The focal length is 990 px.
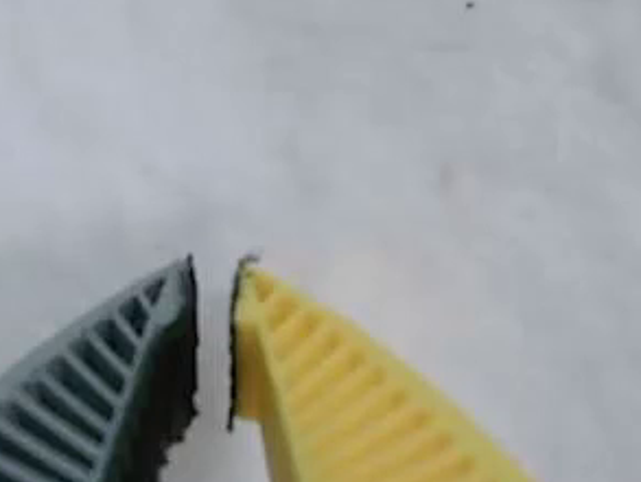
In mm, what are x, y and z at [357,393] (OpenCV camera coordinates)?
(4, 16, 106)

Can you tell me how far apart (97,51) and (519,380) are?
82 mm

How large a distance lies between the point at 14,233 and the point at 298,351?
64 millimetres

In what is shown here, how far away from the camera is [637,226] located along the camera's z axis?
0.152 m

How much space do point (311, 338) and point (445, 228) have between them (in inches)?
1.76

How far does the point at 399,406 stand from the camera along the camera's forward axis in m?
0.104

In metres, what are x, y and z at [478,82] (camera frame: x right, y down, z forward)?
(0.024, -0.024, 0.151)

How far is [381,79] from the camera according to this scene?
0.152 m

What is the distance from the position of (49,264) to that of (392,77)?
0.202 ft

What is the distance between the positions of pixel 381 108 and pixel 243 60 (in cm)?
2.3

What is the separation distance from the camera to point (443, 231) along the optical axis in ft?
0.502

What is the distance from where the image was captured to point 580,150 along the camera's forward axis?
15.1 centimetres

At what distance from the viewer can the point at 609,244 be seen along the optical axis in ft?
0.498

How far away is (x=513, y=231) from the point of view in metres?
0.152

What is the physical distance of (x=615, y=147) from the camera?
0.151 metres

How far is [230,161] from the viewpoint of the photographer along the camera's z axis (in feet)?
0.503

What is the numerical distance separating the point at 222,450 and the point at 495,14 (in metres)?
0.079

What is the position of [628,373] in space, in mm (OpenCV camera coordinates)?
(46, 19, 153)
